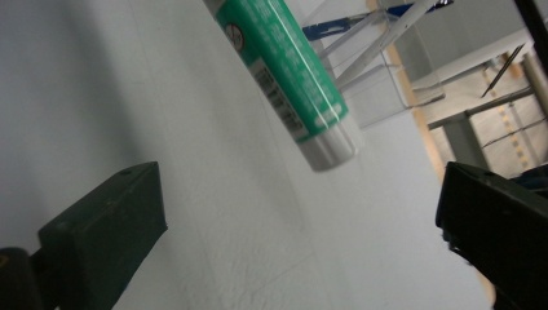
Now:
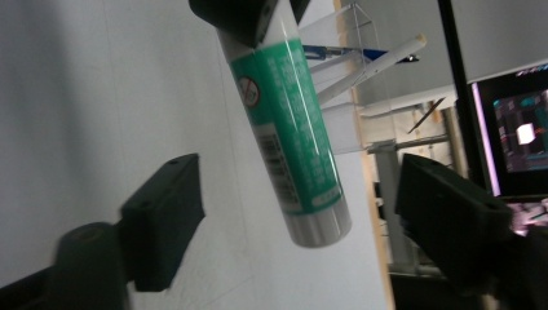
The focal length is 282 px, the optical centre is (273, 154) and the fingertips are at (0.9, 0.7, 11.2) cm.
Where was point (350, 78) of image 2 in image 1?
[379, 41]
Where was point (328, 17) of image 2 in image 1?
out of view
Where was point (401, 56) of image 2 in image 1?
[430, 3]
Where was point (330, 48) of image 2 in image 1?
[353, 17]
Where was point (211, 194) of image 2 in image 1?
[259, 178]
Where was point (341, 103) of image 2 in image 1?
[374, 67]
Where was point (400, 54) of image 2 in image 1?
[428, 2]
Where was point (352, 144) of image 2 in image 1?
[394, 106]
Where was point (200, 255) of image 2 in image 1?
[258, 234]
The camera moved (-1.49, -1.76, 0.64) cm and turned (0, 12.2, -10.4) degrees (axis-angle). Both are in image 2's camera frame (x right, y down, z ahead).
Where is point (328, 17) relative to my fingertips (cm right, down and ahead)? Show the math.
Match in image 1: out of view, so can't triangulate
Estimated depth: about 25.4 cm
Right of the camera: about 5.0 cm
Down from the camera: about -12.5 cm
Offset = (right, down, depth) - fingertips = (5.0, -12.5, 25.4) - (0.9, 0.7, 11.2) = (4.1, -13.2, 14.2) cm
If I closed now, would that point be between the fingertips? no
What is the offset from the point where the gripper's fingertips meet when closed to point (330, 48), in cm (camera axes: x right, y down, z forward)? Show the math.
Match in image 1: (353, 17)
Lens distortion: small
Corrected for the turn = (353, 17) rotated by (0, -12.2, 10.4) degrees = (313, 34)
Parallax in x = 313 - 330 = -17 px
Pixels from centre = 313 - 273 = 40 px
Depth = (focal length * move right - pixels from centre * move ahead) / parallax = (282 * (-1.49) - 40 * 0.64) / (-17) = (-420.18 - 25.6) / (-17) = -445.78 / (-17) = 26.2 cm
Right of the camera = (x - centre x) * depth / focal length = (330 - 273) * 26.2 / 282 = 5.3 cm
Down from the camera = (y - centre y) * depth / focal length = (48 - 154) * 26.2 / 282 = -9.8 cm
Offset = (right, down, depth) - fingertips = (5.3, -9.8, 26.2) - (0.9, 0.7, 11.2) = (4.4, -10.5, 15.0) cm
If I closed now, would that point be between the fingertips? no
